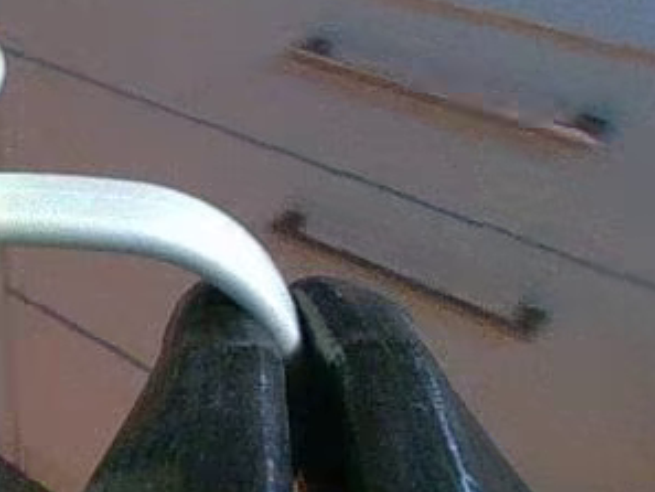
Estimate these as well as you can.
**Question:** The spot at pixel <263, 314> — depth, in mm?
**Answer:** 84mm

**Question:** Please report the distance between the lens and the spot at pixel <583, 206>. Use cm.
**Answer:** 54.4cm

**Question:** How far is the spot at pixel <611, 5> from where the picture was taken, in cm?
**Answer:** 48.5cm

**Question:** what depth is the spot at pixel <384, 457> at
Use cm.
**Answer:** 6.6cm

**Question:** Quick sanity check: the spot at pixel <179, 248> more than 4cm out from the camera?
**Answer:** yes

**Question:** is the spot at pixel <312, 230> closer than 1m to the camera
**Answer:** yes

